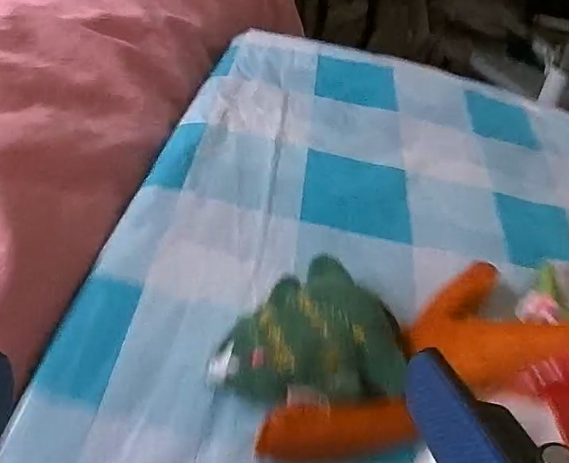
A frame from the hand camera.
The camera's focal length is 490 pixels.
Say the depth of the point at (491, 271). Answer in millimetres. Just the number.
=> 209
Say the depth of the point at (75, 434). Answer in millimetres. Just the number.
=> 144
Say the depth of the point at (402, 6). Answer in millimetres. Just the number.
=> 1145
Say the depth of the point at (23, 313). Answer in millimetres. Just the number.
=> 166
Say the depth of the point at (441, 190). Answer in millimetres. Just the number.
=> 265
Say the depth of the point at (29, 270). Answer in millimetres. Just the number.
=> 175
